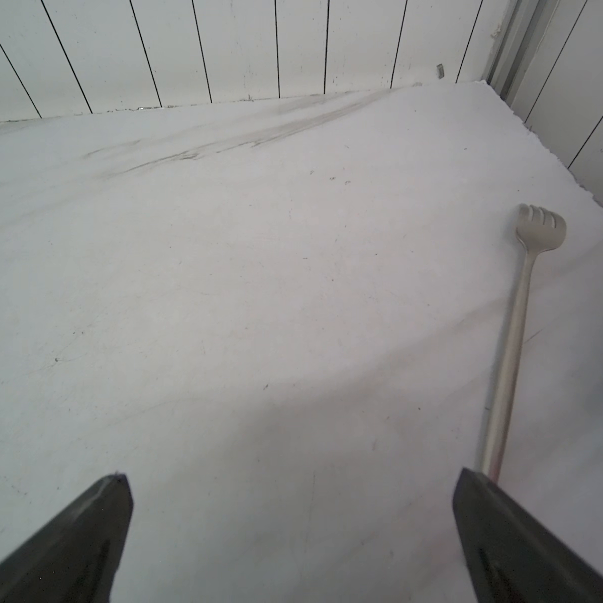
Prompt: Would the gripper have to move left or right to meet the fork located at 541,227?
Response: Pretty sure it's right.

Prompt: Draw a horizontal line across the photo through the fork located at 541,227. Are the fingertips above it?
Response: No.

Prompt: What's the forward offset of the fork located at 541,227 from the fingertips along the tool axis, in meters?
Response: 0.166m ahead.

